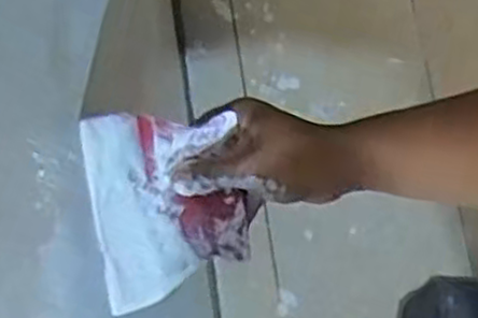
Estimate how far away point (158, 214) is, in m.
0.509
